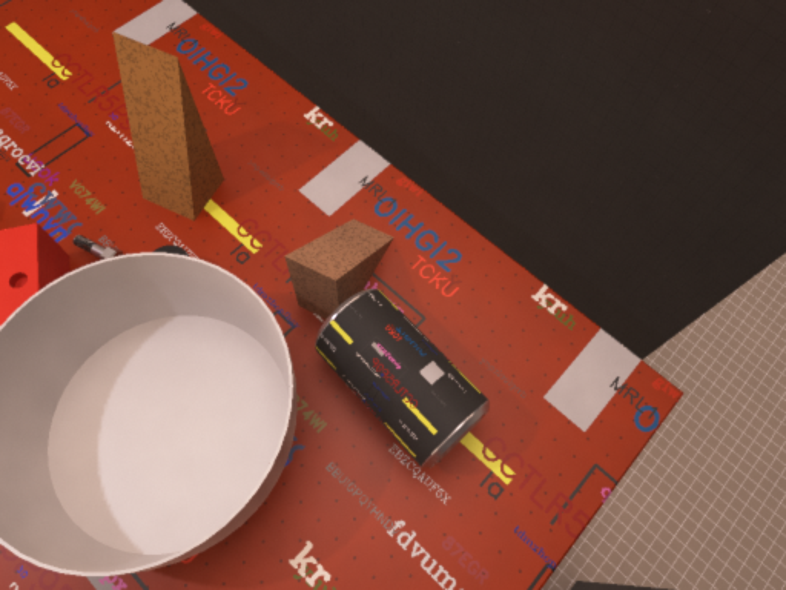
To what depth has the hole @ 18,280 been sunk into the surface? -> ~8mm
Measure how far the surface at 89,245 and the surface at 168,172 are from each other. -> ~88mm
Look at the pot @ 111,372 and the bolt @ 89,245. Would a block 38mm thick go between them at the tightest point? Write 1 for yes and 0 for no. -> 1
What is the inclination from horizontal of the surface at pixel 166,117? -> ~71 deg
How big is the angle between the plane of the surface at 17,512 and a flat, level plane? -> ~84 deg
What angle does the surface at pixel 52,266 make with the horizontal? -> ~90 deg
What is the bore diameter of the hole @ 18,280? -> ~13mm
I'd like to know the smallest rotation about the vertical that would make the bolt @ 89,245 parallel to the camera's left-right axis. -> ~27 deg
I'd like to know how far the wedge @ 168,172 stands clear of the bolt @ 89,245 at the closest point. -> ~54mm
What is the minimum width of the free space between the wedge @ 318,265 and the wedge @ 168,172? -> ~121mm
